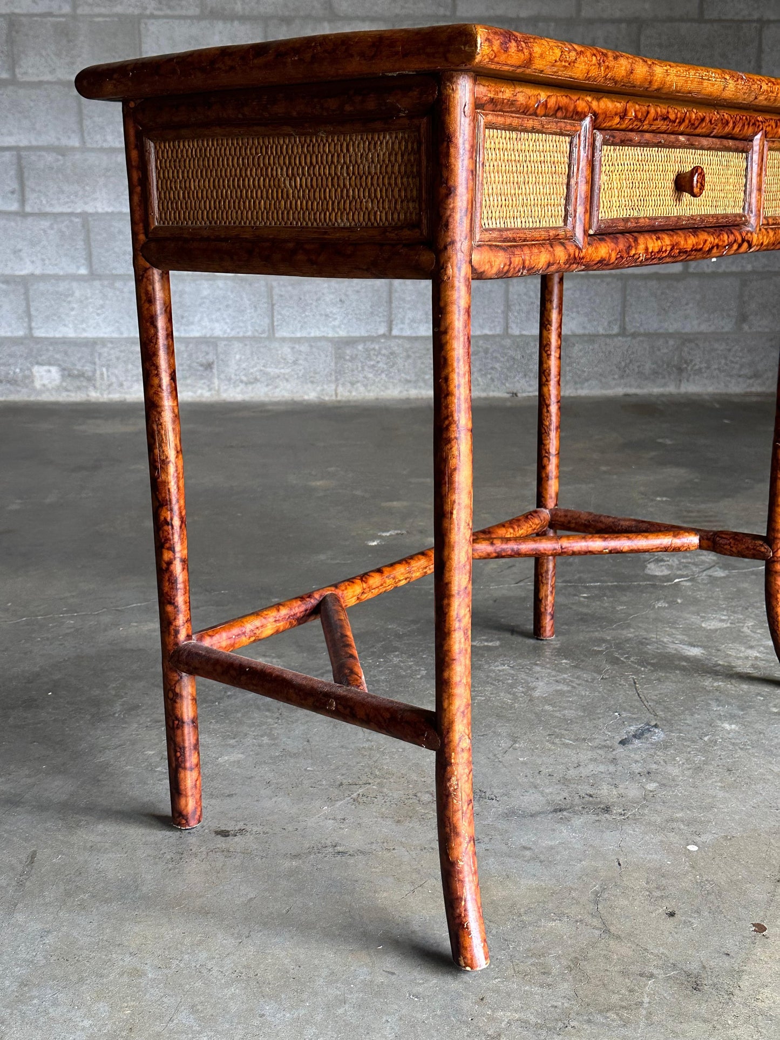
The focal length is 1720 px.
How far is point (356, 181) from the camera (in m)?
1.369
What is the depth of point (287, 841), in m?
1.646
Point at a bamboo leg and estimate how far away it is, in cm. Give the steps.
Location: (458, 516)
Endpoints: (452, 73), (464, 965)
Size in pixels = sqrt((464 - 452)**2 + (965 - 73)**2) = 892 px
Actual size ~ 72.0 cm
Distance = focal length * actual size / size in pixels = 1720 * 72.0 / 892 = 138.8 cm
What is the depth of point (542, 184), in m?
1.397
